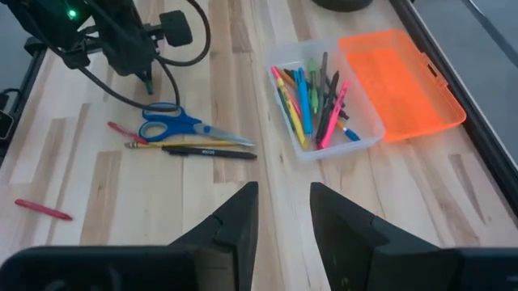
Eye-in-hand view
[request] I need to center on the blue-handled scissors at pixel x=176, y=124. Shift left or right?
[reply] left
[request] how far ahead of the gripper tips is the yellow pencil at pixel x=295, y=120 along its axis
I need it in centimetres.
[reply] 30.1
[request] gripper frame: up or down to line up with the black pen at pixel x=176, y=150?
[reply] down
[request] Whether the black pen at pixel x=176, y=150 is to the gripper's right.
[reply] Nope.
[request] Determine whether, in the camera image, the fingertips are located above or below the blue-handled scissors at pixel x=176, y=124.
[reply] Below.
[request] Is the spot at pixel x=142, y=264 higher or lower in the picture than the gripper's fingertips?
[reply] Lower.
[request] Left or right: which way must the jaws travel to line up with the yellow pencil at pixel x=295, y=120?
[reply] right
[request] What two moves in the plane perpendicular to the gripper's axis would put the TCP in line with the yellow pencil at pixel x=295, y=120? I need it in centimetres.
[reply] right by 4.4, down by 4.7
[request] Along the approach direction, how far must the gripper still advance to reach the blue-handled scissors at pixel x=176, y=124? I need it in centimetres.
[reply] 30.8
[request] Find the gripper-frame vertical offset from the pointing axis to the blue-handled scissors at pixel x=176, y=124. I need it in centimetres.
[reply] down by 5.5
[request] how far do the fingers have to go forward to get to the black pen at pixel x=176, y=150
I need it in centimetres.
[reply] 27.3
